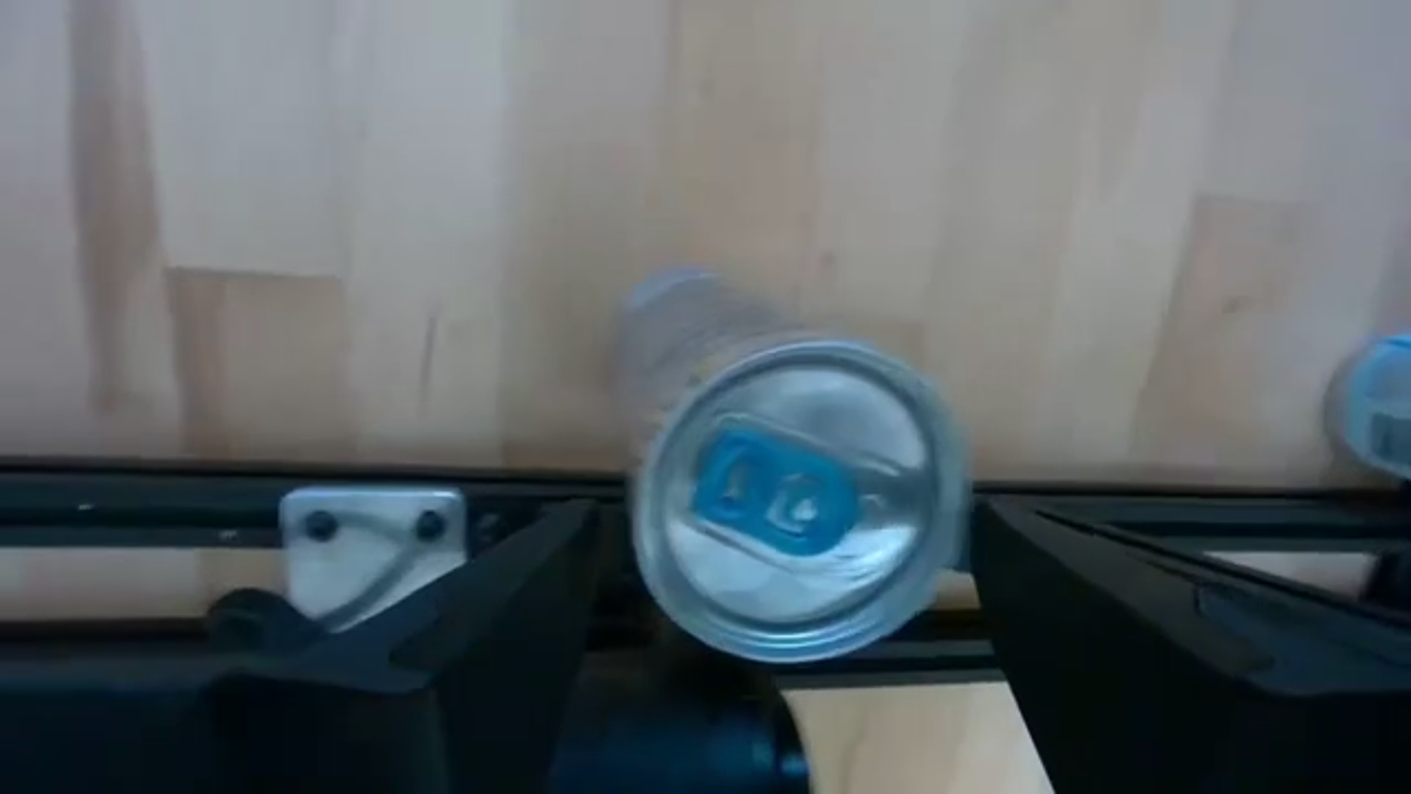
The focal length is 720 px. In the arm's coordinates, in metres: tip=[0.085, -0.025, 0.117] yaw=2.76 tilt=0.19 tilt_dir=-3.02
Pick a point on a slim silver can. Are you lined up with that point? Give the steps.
Slim silver can: pixel (799, 528)
Going straight down, the gripper lands at: (777, 528)
Offset right in the picture ≈ 0.003 m
Offset up in the picture ≈ 0.001 m
Picture right, in the arm's axes = (cos(yaw), sin(yaw)) = (cos(2.76), sin(2.76)) = (-0.928, 0.372)
Picture up, in the arm's axes = (-sin(yaw), cos(yaw)) = (-0.372, -0.928)
Move = offset right × picture right + offset up × picture up = 0.003 × (-0.928, 0.372) + 0.001 × (-0.372, -0.928) = (-0.003, 0.000) m
New position = tip + move = (0.085, -0.025) + (-0.003, 0.000) = (0.082, -0.025) m
Length of the move = √((-0.003)² + 0.000²) = 0.003 m
Lined up (within 0.02 m)? 0.003 < 0.02, so yes
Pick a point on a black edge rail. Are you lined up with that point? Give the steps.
Black edge rail: pixel (1235, 503)
Going straight down, the gripper lands at: (777, 528)
Offset right in the picture ≈ 0.217 m
Offset up in the picture ≈ -0.062 m, ignoring height (the point only appears above the landing spot because of the viewpoint)
Picture right, in the arm's axes = (cos(yaw), sin(yaw)) = (cos(2.76), sin(2.76)) = (-0.928, 0.372)
Picture up, in the arm's axes = (-sin(yaw), cos(yaw)) = (-0.372, -0.928)
Move = offset right × picture right + offset up × picture up = 0.217 × (-0.928, 0.372) + (-0.062) × (-0.372, -0.928) = (-0.178, 0.138) m
New position = tip + move = (0.085, -0.025) + (-0.178, 0.138) = (-0.093, 0.113) m
Length of the move = √((-0.178)² + 0.138²) = 0.225 m
Lined up (within 0.02 m)? 0.225 ≥ 0.02, so no
